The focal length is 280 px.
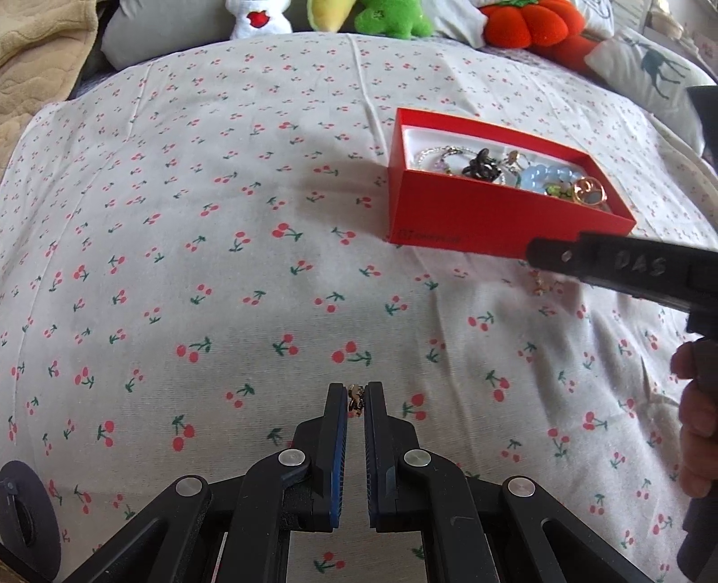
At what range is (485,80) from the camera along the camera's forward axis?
0.382 meters

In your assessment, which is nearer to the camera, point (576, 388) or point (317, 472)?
point (317, 472)

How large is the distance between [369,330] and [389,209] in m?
0.096

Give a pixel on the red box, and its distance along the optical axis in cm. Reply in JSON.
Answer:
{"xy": [489, 215], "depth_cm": 18.5}

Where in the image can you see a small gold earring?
(356,400)

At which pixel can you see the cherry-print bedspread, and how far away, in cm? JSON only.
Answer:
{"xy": [225, 202], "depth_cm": 21.9}

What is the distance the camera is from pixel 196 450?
0.129m

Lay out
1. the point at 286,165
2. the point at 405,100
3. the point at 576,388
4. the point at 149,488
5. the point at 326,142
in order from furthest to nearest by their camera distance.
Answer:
the point at 405,100, the point at 326,142, the point at 286,165, the point at 576,388, the point at 149,488

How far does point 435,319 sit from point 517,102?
16.11 inches

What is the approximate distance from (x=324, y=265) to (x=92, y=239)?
19.8cm

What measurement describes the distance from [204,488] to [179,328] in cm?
12.0

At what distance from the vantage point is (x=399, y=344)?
6.68 inches

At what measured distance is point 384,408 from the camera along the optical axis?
0.100 m

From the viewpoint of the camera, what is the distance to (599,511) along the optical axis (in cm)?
10.9

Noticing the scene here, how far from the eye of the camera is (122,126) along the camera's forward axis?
0.314m

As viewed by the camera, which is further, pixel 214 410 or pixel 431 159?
pixel 431 159

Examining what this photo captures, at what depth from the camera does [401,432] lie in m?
0.090

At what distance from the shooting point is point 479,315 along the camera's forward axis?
0.605 ft

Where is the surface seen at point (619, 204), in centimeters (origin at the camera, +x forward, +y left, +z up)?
(19.1, -20.5, 7.6)

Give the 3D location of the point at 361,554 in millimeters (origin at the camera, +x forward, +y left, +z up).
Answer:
(107, -1, -105)
